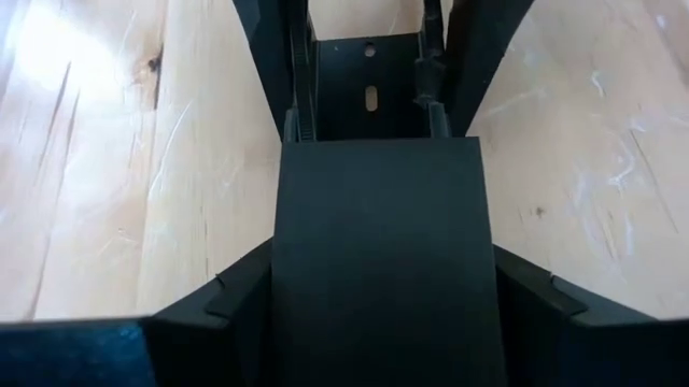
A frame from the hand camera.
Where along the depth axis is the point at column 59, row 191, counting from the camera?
15.7 centimetres

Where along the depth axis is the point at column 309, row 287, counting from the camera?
7.5 centimetres

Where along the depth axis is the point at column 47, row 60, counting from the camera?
18.8 centimetres

